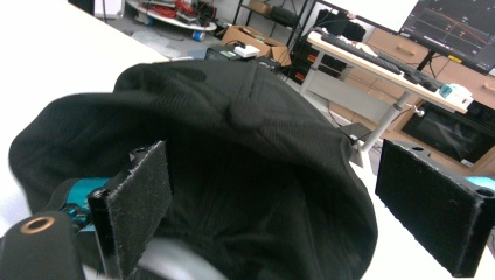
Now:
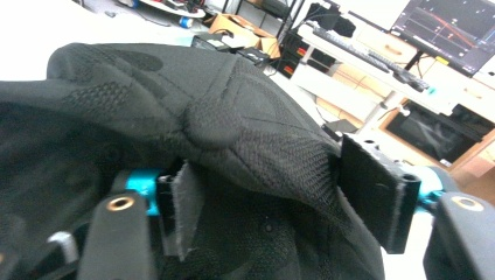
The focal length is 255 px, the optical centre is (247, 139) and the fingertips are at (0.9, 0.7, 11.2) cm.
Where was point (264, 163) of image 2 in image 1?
[280, 139]
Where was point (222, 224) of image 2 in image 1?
[249, 189]
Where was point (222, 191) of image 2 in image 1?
[251, 164]
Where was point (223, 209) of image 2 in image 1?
[249, 178]
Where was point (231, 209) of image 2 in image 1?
[255, 178]
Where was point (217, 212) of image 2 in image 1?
[246, 181]
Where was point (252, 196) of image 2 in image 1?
[271, 167]
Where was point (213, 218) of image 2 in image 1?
[242, 185]
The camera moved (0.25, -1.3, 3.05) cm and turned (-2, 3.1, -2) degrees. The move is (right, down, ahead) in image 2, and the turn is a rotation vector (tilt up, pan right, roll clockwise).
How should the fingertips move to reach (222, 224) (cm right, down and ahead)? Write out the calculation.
Same point in image 1: (249, 189)
Lens distortion: small
Without the rotation = (249, 189) rotated by (2, -3.1, 2) degrees = (234, 180)
Parallax in y = 180 − 224 = -44 px
Pixels from centre = 180 − 139 = 41 px
Depth = (focal length × move down − pixels from centre × move ahead) ÷ parallax = (255 × (-1.3) − 41 × 3.05) ÷ (-44) = (-331.5 − 125.05) ÷ (-44) = -456.55 ÷ (-44) = 10.4 cm
Right of the camera = (x − centre x) × depth ÷ focal length = (222 − 247) × 10.4 ÷ 255 = -1.0 cm
Down from the camera = (y − centre y) × depth ÷ focal length = (224 − 139) × 10.4 ÷ 255 = 3.5 cm
Offset = (right, down, depth) − fingertips = (-1.0, 3.5, 10.4) − (0.9, 0.7, 11.2) = (-1.9, 2.8, -0.8) cm
Between the fingers? no
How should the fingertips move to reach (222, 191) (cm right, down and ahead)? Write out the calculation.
Same point in image 1: (251, 164)
Lens distortion: small
Without the rotation = (251, 164) rotated by (2, -3.1, 2) degrees = (236, 155)
Parallax in y = 155 − 191 = -36 px
Pixels from centre = 155 − 139 = 16 px
Depth = (focal length × move down − pixels from centre × move ahead) ÷ parallax = (255 × (-1.3) − 16 × 3.05) ÷ (-36) = (-331.5 − 48.8) ÷ (-36) = -380.3 ÷ (-36) = 10.6 cm
Right of the camera = (x − centre x) × depth ÷ focal length = (222 − 247) × 10.6 ÷ 255 = -1.0 cm
Down from the camera = (y − centre y) × depth ÷ focal length = (191 − 139) × 10.6 ÷ 255 = 2.2 cm
Offset = (right, down, depth) − fingertips = (-1.0, 2.2, 10.6) − (0.9, 0.7, 11.2) = (-1.9, 1.5, -0.6) cm
Between the fingers? maybe
